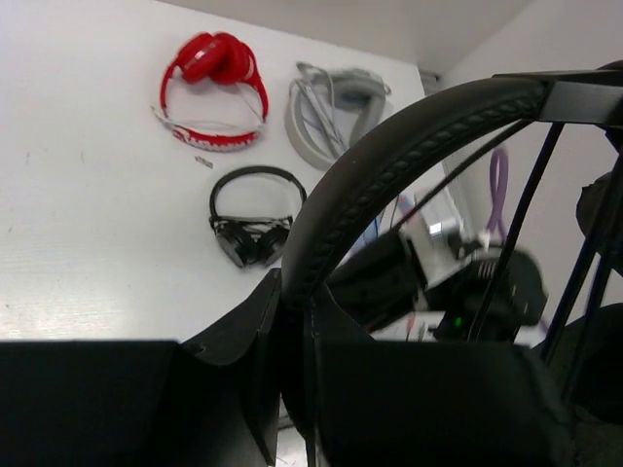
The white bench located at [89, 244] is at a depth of 51.7 cm.
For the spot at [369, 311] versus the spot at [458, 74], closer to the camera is the spot at [369, 311].
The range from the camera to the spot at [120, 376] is 3.3 cm.
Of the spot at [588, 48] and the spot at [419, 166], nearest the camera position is the spot at [419, 166].
